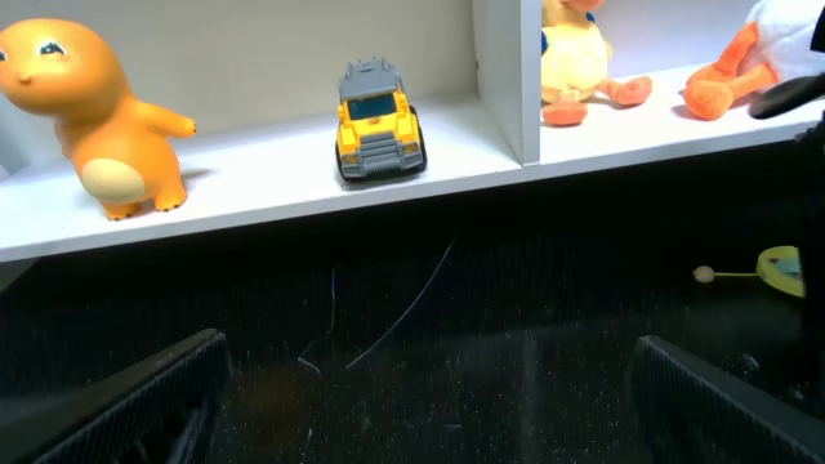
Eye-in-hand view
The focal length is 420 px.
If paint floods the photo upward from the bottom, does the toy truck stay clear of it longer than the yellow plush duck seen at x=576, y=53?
no
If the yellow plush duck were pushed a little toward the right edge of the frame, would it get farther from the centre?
yes
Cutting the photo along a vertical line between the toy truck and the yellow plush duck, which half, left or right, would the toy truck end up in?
left
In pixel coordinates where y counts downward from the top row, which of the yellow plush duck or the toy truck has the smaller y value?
the yellow plush duck
